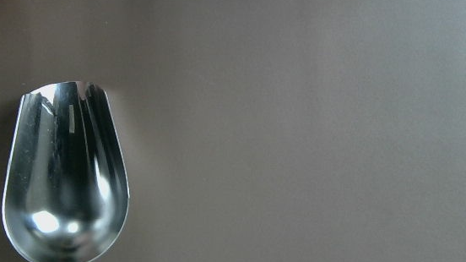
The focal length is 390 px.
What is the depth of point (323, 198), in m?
0.340
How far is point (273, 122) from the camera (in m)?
0.340
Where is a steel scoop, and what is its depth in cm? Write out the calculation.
Pixel: (65, 198)
Edges: (5, 186), (127, 205)
Size in pixels = sqrt((127 - 5)^2 + (205 - 186)^2) = 123 px
Actual size: about 9.7 cm
Distance = focal length * actual size / size in pixels = 390 * 9.7 / 123 = 30.8 cm
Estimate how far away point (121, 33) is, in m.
0.339
